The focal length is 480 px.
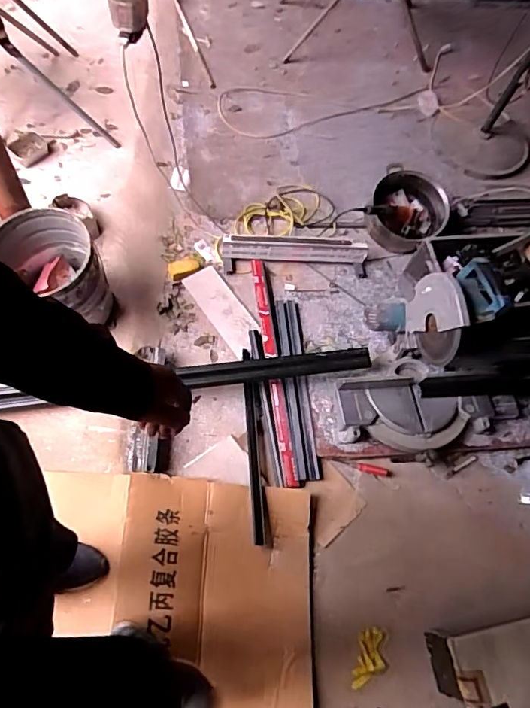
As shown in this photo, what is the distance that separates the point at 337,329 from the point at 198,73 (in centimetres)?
127.6

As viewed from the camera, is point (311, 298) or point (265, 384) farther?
point (311, 298)

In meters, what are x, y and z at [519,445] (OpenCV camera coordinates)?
(0.780, 0.281, 1.583)

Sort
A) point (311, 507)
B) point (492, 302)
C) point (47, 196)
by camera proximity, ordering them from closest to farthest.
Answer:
point (492, 302) → point (311, 507) → point (47, 196)

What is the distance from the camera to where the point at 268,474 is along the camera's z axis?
4.721 feet

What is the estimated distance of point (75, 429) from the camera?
4.426 ft

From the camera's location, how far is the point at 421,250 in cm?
174.2

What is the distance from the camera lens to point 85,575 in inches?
47.01

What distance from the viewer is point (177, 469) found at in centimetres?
139.1

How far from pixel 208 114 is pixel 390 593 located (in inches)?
71.98

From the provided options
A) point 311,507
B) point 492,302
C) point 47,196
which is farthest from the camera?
point 47,196

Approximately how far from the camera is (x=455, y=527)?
1.497 metres

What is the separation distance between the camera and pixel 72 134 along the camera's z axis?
1750 millimetres

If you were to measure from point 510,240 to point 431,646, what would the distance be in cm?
127.3

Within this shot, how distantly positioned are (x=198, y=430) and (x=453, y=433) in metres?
0.764

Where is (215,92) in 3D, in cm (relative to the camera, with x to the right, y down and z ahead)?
(-21.6, -111.4, 203.5)

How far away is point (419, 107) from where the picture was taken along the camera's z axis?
2166 millimetres

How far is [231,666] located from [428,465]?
774 mm

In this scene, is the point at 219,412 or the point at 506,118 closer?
the point at 219,412

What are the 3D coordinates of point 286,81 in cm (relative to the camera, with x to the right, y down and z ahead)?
(8.5, -117.6, 209.3)

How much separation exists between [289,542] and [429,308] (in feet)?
2.490

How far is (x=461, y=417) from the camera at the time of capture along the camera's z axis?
4.978 ft
